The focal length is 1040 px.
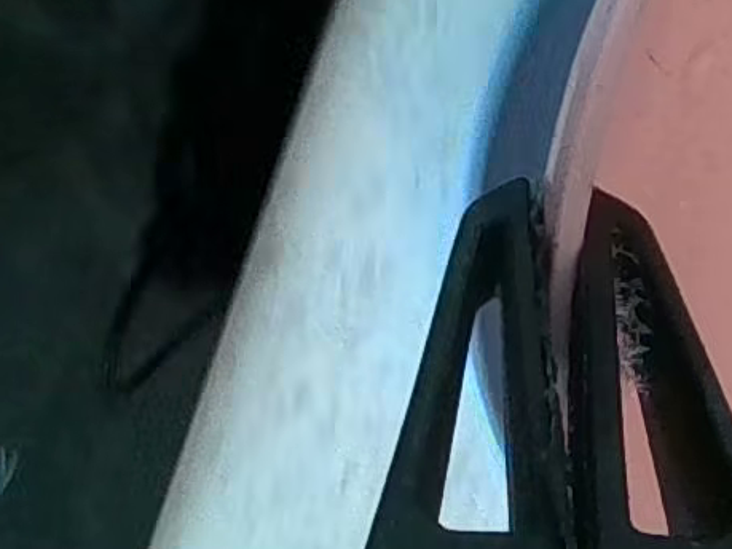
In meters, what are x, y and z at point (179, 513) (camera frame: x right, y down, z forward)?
(-0.036, 0.046, 0.203)

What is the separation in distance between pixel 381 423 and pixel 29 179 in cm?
7.8

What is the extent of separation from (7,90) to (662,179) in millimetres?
111

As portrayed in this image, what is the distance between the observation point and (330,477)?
0.203m

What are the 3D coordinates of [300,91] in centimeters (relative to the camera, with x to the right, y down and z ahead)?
(-1.1, -3.3, 18.6)

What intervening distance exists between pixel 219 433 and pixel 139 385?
0.018 m

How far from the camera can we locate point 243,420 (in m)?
0.200

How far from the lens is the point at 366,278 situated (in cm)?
19.4

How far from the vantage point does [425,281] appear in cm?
19.4

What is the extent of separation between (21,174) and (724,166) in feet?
0.395

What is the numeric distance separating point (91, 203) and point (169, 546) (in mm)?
69

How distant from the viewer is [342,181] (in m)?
0.190

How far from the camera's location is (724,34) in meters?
0.159

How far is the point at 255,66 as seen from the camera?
0.184 meters

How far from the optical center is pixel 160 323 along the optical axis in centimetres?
19.3

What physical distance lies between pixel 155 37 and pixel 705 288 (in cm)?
10.3

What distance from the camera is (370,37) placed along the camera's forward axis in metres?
0.185

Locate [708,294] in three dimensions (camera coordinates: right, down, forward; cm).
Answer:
(5.8, 0.3, 17.0)
